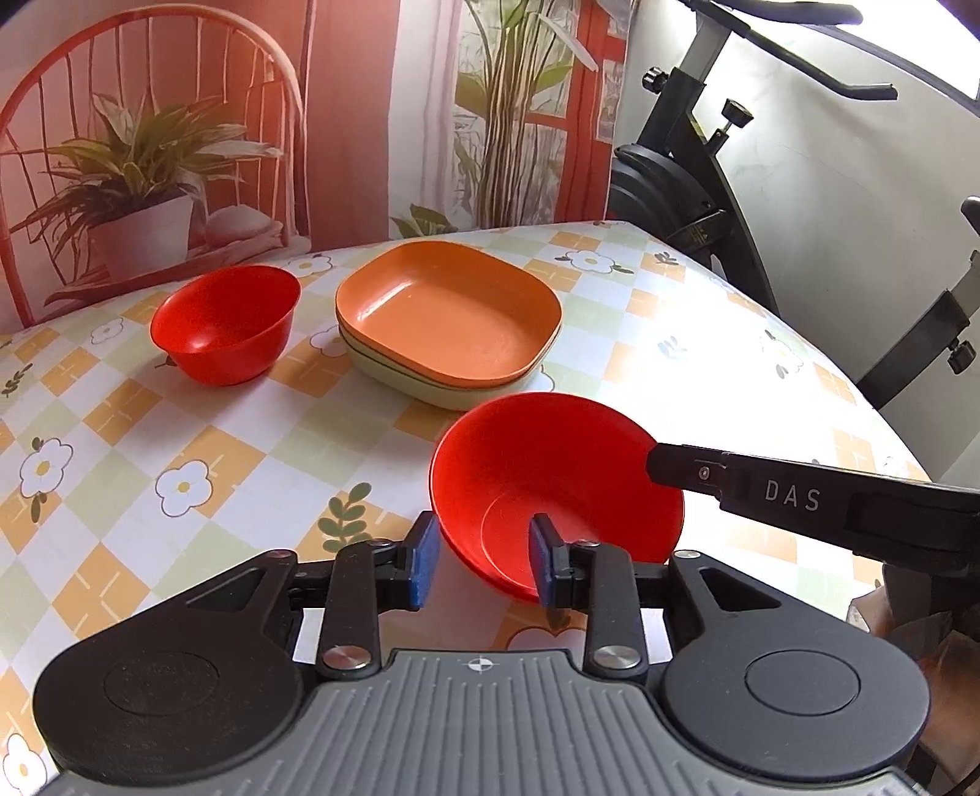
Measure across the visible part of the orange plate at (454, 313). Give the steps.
Physical span: about 14.9 cm
Opposite edges: (360, 269), (539, 354)
Apparent span = sqrt((539 - 360)^2 + (354 - 269)^2) = 198 px
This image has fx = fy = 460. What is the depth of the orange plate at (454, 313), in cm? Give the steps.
Distance = focal length * physical span / apparent span = 460 * 14.9 / 198 = 34.6 cm
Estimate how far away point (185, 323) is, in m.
0.304
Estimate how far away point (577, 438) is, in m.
0.224
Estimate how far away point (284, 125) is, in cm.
43.5
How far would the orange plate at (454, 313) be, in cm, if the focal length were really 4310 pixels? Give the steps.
Distance = focal length * physical span / apparent span = 4310 * 14.9 / 198 = 324.3 cm
